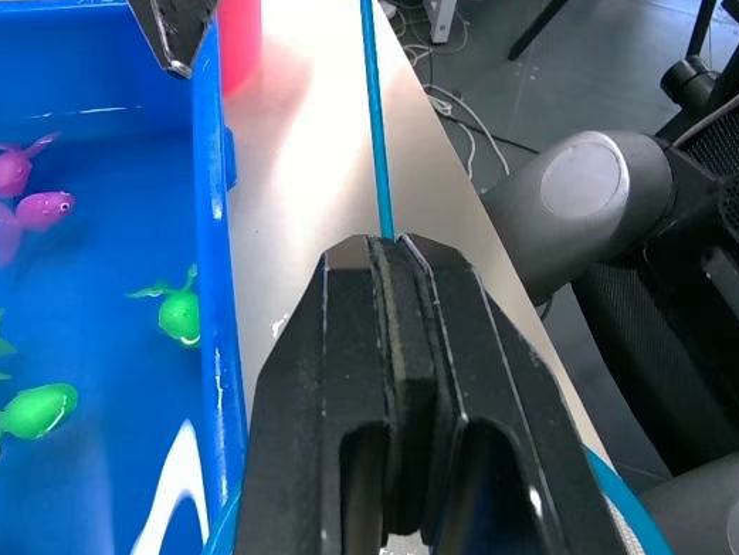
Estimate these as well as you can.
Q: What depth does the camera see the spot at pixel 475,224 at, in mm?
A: About 314 mm
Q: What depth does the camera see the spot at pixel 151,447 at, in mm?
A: About 200 mm
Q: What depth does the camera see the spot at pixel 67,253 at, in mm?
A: About 235 mm
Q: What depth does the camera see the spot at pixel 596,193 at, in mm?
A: About 382 mm
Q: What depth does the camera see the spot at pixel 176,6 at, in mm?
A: About 107 mm
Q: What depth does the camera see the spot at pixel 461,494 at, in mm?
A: About 61 mm
